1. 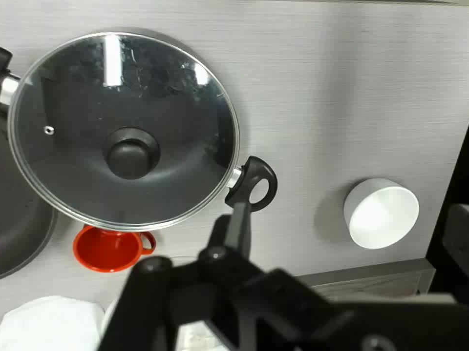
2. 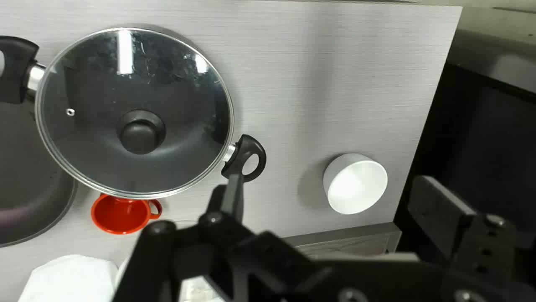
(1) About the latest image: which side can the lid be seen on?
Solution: left
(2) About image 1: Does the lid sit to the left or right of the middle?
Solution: left
